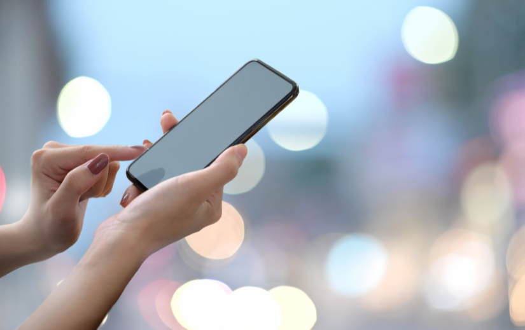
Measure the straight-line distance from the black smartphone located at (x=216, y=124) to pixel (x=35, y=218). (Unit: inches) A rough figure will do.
6 inches
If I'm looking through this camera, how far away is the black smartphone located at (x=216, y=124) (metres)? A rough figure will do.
0.27 metres
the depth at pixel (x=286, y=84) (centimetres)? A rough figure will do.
27 centimetres
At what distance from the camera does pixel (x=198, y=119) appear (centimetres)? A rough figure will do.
28 centimetres
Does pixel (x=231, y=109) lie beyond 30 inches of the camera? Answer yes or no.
no
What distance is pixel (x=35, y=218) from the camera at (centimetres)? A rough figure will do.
27 centimetres
